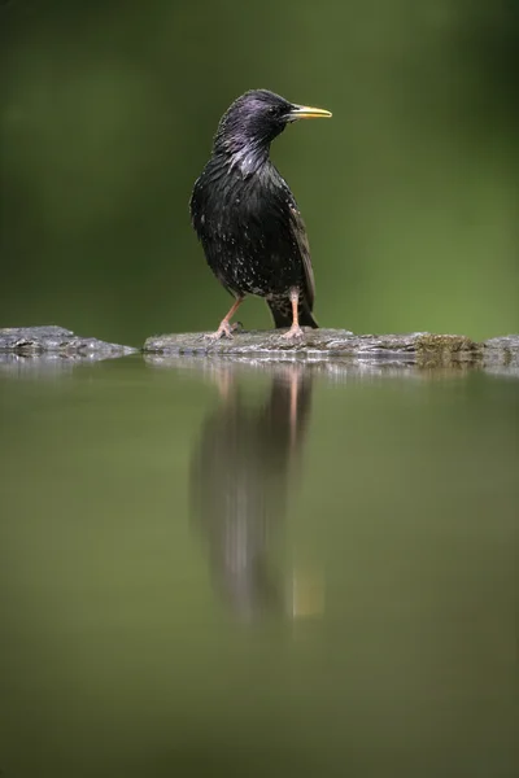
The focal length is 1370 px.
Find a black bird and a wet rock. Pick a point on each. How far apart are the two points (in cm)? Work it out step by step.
Black bird: at (256, 214), depth ≈ 94.9 cm
Wet rock: at (323, 345), depth ≈ 94.2 cm
Offset in the image plane ≈ 10.2 cm
Depth offset = 94.9 - 94.2 = 0.7 cm
Straight-line distance = √(offset in the image plane² + depth offset²) = √(10.2² + 0.7²) = 10.2 cm
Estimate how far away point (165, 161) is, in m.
1.260
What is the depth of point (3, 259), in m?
1.275
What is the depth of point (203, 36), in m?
1.244
